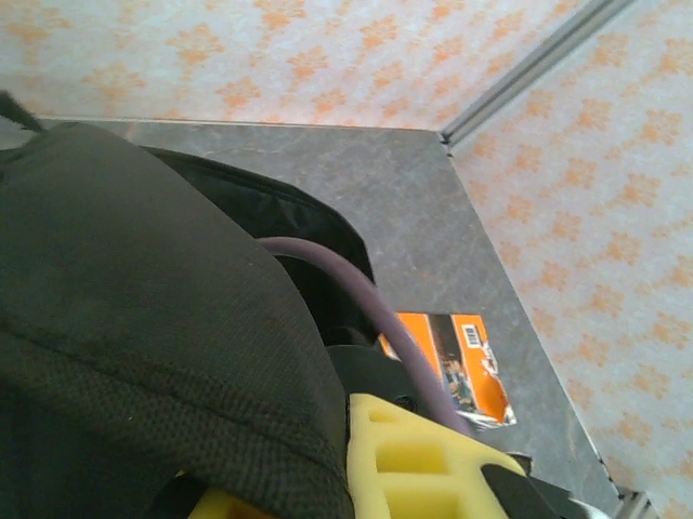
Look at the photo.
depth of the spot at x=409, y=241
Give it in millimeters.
647
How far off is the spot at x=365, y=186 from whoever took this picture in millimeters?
643
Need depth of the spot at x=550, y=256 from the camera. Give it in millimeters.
771
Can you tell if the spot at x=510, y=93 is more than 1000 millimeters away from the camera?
No
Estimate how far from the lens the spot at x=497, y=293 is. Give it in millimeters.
715
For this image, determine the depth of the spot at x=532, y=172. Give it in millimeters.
773
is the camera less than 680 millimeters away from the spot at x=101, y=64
Yes
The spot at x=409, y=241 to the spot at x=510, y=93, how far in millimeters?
355
